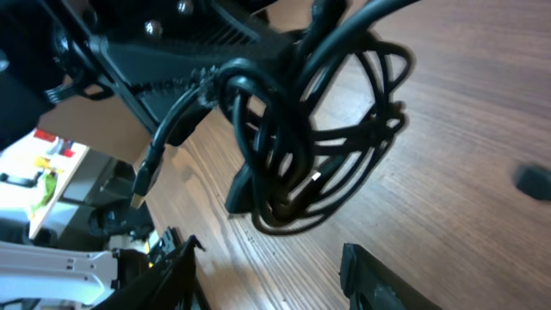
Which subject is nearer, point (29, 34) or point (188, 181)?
point (29, 34)

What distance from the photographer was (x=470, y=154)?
323 millimetres

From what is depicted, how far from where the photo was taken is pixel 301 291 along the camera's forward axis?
0.396 meters

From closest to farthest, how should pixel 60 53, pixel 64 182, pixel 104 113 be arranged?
pixel 60 53 → pixel 104 113 → pixel 64 182

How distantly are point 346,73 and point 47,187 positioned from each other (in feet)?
7.075

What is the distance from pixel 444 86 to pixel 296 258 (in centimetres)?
31.9

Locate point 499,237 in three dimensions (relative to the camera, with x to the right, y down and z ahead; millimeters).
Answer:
(231, 84, 281)

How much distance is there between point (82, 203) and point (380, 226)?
99.17 inches

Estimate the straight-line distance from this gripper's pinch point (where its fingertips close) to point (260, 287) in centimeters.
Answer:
39.1

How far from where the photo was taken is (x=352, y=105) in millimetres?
454

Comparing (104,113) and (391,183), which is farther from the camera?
(104,113)

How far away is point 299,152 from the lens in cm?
10.8

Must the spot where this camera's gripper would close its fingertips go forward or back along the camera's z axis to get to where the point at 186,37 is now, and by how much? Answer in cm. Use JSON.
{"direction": "forward", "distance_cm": 3.2}

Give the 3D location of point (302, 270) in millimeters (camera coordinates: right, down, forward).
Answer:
(44, 170, 406)

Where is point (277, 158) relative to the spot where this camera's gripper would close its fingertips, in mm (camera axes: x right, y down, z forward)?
(2, -33, 15)

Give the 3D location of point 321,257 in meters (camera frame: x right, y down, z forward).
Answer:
(0.069, 0.146, 0.395)

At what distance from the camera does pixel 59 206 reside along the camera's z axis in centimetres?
216.2

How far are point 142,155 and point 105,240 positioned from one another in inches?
75.02

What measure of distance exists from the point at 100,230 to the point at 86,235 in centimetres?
43.2

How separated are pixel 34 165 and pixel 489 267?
8.043ft

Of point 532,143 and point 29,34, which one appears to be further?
point 532,143

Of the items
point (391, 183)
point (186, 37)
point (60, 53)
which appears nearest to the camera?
point (186, 37)

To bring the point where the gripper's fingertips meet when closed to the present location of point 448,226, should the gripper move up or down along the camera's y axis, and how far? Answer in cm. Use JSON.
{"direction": "down", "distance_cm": 4.6}

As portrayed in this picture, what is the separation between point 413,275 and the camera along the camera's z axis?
0.317 meters

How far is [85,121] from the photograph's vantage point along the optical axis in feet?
2.643

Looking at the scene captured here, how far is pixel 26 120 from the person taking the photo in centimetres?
19.3

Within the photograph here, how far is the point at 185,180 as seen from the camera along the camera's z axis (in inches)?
27.27
